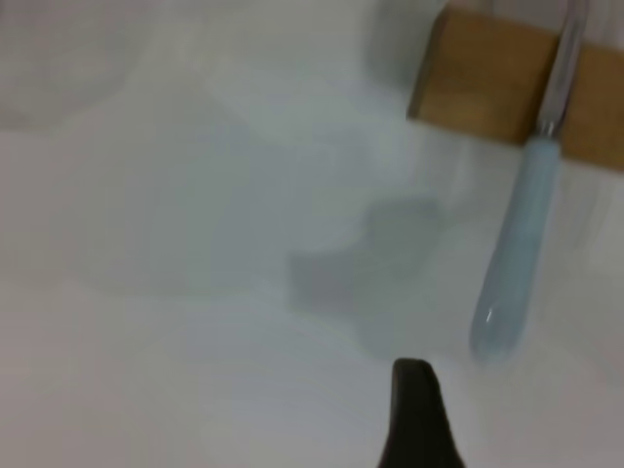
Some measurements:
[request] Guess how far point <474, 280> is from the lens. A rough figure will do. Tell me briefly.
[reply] Maybe 20 centimeters.
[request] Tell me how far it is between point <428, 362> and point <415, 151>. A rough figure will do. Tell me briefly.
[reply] About 7 centimeters, straight-line.
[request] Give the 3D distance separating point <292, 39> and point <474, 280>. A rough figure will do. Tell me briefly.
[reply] 10 centimeters
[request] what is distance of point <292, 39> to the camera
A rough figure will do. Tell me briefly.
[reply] Approximately 19 centimeters.
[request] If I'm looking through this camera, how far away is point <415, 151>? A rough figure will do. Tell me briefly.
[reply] 19 centimeters, roughly.
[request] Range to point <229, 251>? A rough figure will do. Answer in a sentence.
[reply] I'd estimate 20 centimeters.
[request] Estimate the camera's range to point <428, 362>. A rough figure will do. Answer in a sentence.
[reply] The depth is 21 centimeters.
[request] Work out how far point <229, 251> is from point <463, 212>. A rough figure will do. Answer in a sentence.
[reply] It's about 8 centimeters.
